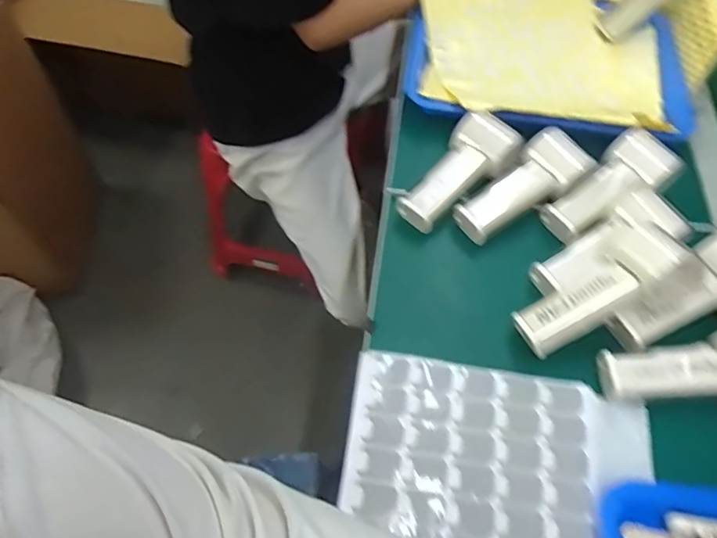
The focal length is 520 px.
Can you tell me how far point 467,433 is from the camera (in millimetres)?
427

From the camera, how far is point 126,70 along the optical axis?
134.5cm

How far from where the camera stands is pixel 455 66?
0.654 m

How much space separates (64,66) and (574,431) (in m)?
1.414

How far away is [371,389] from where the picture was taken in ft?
1.456

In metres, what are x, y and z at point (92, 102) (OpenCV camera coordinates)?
(-0.713, -0.446, 1.393)

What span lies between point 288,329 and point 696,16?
1.043 meters

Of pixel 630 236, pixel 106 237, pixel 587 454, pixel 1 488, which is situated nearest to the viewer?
pixel 1 488

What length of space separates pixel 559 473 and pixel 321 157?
650mm

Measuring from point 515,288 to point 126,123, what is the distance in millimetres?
1315

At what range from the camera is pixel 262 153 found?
887 mm

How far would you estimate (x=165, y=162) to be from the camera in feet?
5.164

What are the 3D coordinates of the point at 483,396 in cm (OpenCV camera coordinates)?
(10.7, 10.9, 44.4)

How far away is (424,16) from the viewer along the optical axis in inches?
26.43

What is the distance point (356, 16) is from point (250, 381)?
37.83 inches

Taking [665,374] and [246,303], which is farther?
[246,303]

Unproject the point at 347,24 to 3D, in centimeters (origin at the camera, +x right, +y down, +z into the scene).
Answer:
(-1.6, -34.3, 72.9)

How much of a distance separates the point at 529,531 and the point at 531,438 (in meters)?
0.070

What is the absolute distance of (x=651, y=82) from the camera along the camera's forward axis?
25.18 inches

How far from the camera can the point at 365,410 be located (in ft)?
1.423

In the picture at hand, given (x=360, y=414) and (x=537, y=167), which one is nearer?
(x=360, y=414)

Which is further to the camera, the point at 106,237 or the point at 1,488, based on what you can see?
the point at 106,237

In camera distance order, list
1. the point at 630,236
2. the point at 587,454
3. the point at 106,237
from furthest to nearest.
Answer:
the point at 106,237 > the point at 630,236 > the point at 587,454
